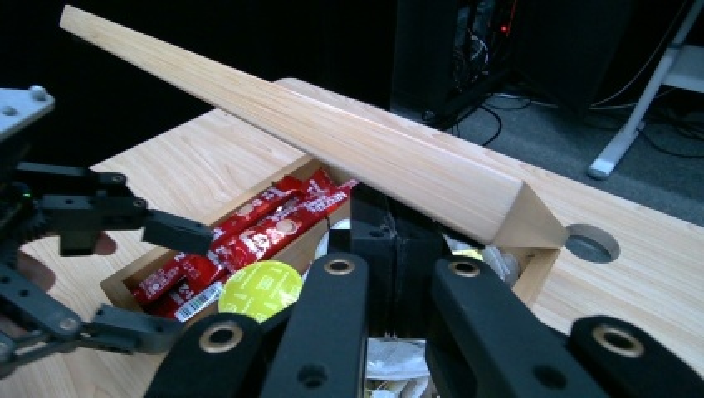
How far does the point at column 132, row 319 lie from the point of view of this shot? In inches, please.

6.6 inches

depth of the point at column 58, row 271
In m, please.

0.363 metres

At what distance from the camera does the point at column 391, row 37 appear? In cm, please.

143.4 centimetres

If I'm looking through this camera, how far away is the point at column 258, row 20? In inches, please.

40.9 inches

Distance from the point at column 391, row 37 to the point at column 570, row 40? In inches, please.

28.1 inches

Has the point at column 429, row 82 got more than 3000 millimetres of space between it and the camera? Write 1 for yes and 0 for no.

0

